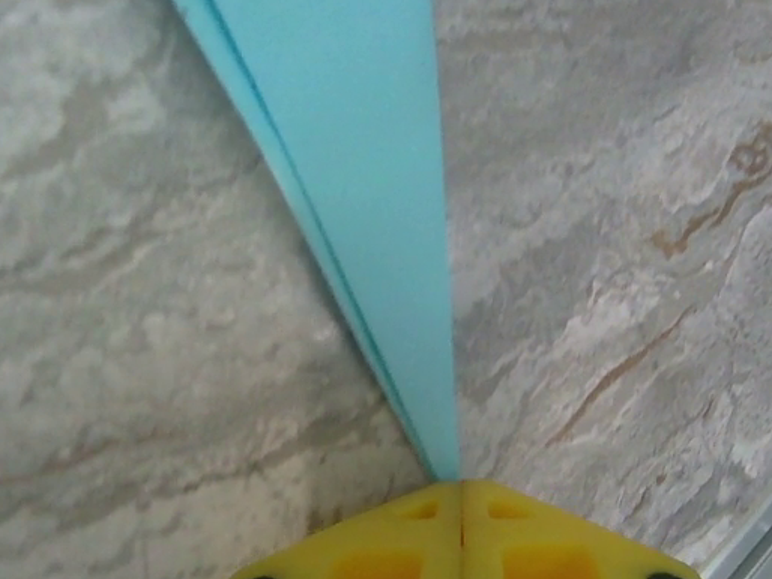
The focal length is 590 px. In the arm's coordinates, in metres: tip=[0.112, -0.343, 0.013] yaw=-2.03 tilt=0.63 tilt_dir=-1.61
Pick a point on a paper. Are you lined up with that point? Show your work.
Paper: at (359, 157)
Spot straight below the gripper: (452, 510)
Offset right in the picture ≈ -0.015 m
Offset up in the picture ≈ 0.054 m
Picture right, in the arm's axes = (cos(yaw), sin(yaw)) = (cos(-2.03), sin(-2.03)) = (-0.443, -0.896)
Picture up, in the arm's axes = (-sin(yaw), cos(yaw)) = (0.896, -0.443)
Move = offset right * picture right + offset up * picture up = -0.015 * (-0.443, -0.896) + 0.054 * (0.896, -0.443) = (0.055, -0.010) m
New position = tip + move = (0.112, -0.343) + (0.055, -0.010) = (0.167, -0.353) m
Distance to move = sqrt(0.055^2 + (-0.010)^2) = 0.056 m
Lined up (within 0.02 m)? 0.056 >= 0.02, so no
